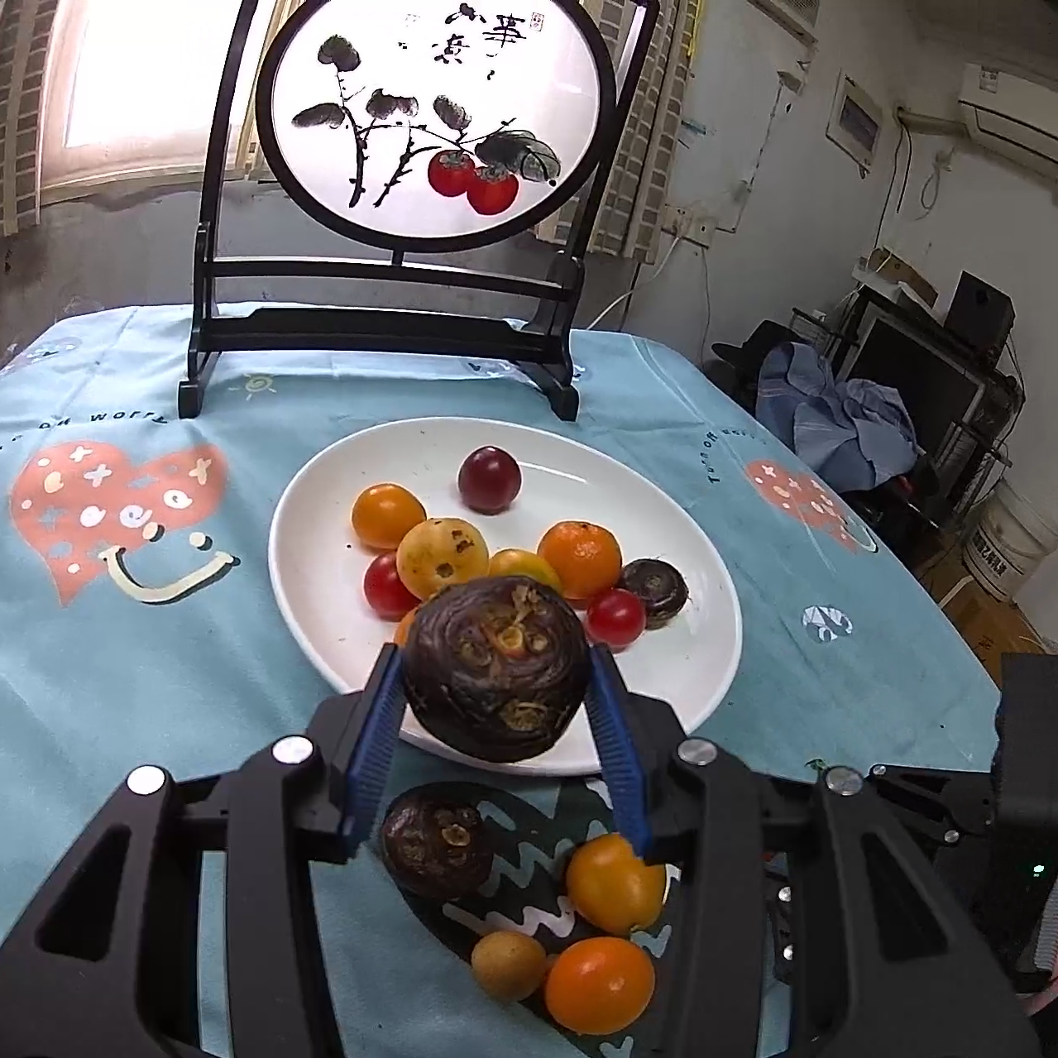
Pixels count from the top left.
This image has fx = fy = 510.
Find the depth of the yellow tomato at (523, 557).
0.241 metres.
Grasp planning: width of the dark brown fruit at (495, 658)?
0.042 metres.
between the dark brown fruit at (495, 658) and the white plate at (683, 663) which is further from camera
The white plate.
